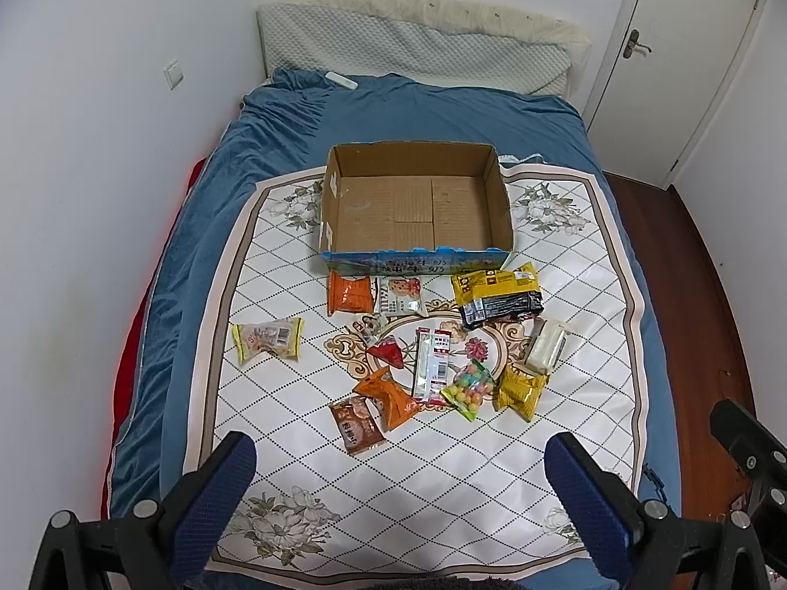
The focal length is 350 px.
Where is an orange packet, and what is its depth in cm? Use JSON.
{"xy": [348, 292], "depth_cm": 52.0}
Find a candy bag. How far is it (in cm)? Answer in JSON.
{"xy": [468, 390], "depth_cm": 47.4}
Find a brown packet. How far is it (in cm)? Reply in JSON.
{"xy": [357, 424], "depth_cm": 43.0}
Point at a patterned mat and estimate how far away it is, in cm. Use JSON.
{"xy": [425, 469], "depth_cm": 40.9}
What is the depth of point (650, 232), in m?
1.596
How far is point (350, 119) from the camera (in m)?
1.071
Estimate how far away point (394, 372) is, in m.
0.486
